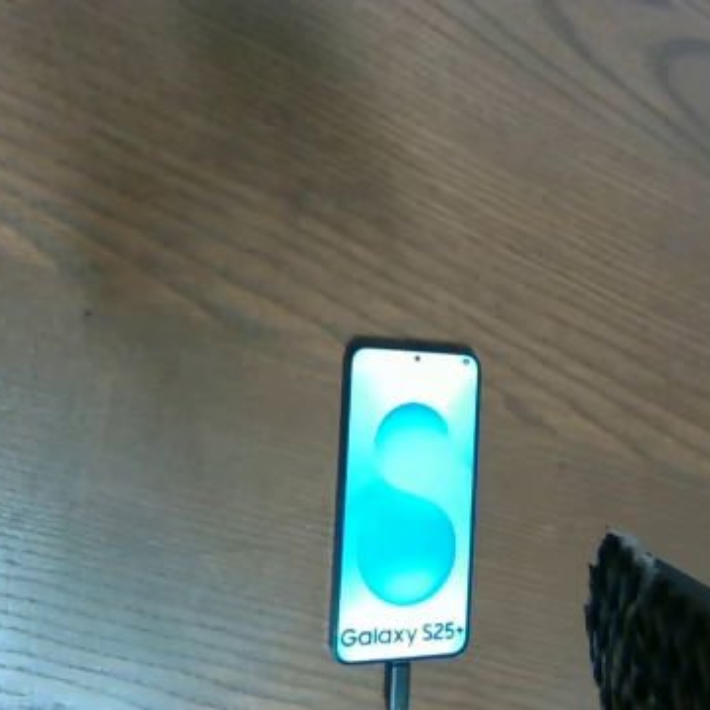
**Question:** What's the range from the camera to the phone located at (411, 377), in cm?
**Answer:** about 32.4cm

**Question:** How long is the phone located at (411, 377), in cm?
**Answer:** about 15.8cm

